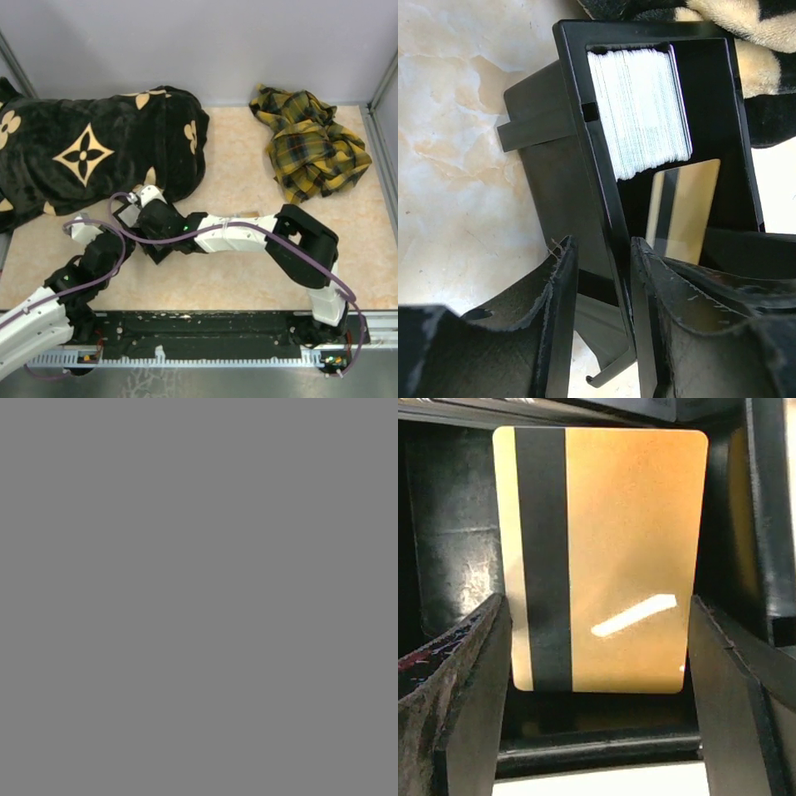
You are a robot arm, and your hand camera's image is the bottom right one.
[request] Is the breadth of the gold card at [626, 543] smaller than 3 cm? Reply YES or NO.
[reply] NO
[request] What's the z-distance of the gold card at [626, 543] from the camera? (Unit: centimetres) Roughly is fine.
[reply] Around 13 cm
